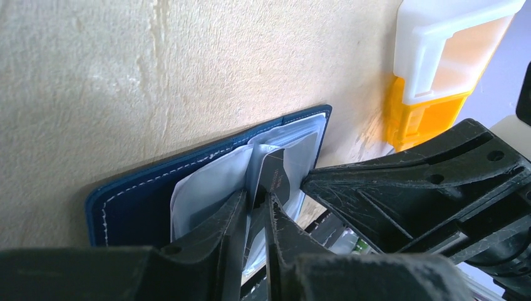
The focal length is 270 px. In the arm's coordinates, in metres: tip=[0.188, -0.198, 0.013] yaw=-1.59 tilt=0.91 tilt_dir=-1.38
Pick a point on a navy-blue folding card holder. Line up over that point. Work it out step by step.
Navy-blue folding card holder: at (128, 205)
Where the gripper would land: (255, 197)
Gap right in the image: about -0.057 m
Gap up in the image: about 0.042 m (as if seen from straight overhead; perspective puts the point's pixel below the landing spot)
Image right, in the arm's axes = (cos(yaw), sin(yaw)) = (cos(-1.59), sin(-1.59)) = (-0.019, -1.000)
Image up, in the arm's axes = (-sin(yaw), cos(yaw)) = (1.000, -0.019)
Move = gap right * image right + gap up * image up = -0.057 * (-0.019, -1.000) + 0.042 * (1.000, -0.019) = (0.043, 0.056) m
Target = tip + move = (0.188, -0.198) + (0.043, 0.056) = (0.231, -0.142) m
Length of the move = sqrt(0.043^2 + 0.056^2) = 0.071 m
Already lined up (within 0.02 m)? 0.071 >= 0.02, so no
